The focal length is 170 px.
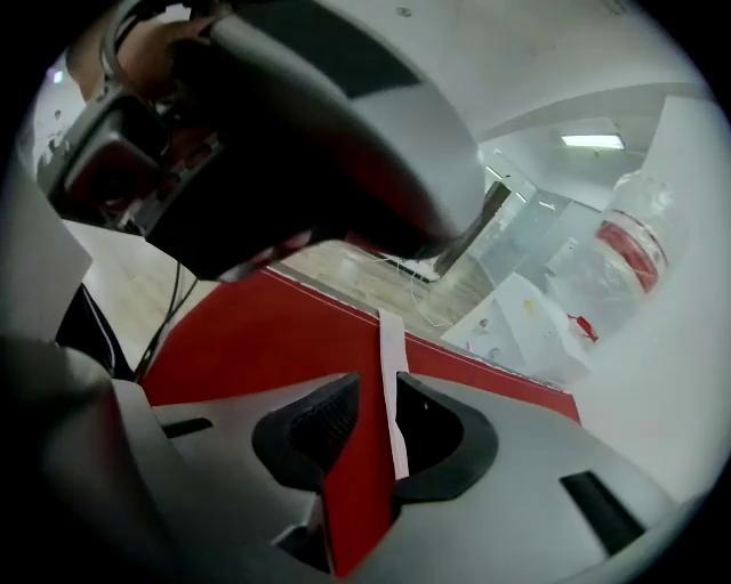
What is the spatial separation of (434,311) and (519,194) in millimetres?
3461

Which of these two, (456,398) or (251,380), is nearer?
(456,398)

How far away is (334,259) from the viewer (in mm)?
1634

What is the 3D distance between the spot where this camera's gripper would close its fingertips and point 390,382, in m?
0.044

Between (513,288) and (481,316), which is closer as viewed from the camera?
(513,288)

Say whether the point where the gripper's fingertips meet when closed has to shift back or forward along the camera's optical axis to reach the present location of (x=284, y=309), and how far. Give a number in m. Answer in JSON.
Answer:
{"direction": "forward", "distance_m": 0.039}

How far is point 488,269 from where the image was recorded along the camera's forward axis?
3.313 meters

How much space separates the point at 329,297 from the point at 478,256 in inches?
164.61

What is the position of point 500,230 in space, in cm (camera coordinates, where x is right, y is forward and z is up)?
(283.6, 323.0, 131.2)

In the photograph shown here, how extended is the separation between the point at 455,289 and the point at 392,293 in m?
1.097

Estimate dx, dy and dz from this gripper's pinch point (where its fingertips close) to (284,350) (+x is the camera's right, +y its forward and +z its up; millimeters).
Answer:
(-63, 17, 4)

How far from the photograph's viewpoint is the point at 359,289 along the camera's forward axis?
151.0 centimetres

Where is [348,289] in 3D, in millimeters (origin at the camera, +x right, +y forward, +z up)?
(-210, 1464, 4)

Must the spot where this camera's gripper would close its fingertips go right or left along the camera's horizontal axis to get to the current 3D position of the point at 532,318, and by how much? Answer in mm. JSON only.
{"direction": "right", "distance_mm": 380}

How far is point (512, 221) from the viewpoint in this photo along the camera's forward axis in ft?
10.028

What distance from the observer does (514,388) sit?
0.646 feet

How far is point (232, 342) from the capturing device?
0.110 metres

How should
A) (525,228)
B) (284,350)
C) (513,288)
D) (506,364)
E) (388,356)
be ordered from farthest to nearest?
1. (525,228)
2. (513,288)
3. (506,364)
4. (388,356)
5. (284,350)

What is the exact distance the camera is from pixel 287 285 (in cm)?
16.0

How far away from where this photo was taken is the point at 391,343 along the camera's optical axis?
0.529 ft

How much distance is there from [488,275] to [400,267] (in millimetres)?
2516

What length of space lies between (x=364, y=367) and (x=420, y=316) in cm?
154.1

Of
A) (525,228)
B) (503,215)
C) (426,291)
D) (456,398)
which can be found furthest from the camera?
(503,215)

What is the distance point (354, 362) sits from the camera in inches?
5.57

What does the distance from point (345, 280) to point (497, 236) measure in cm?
364.3

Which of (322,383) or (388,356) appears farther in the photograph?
(388,356)

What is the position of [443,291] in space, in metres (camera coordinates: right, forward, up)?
(0.873, 2.059, -0.022)
